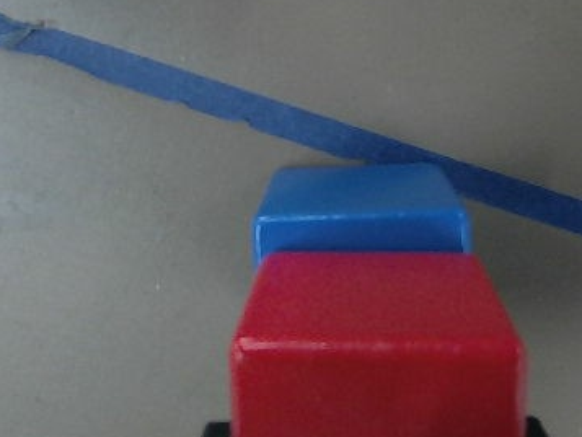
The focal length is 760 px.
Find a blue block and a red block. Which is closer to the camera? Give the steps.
Blue block: pixel (359, 214), depth: about 17.1 cm
Red block: pixel (377, 432), depth: about 13.0 cm
Depths: 13.0 < 17.1
Closer: red block
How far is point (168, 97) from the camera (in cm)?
21.6
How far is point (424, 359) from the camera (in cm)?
12.7
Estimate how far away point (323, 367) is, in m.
0.128
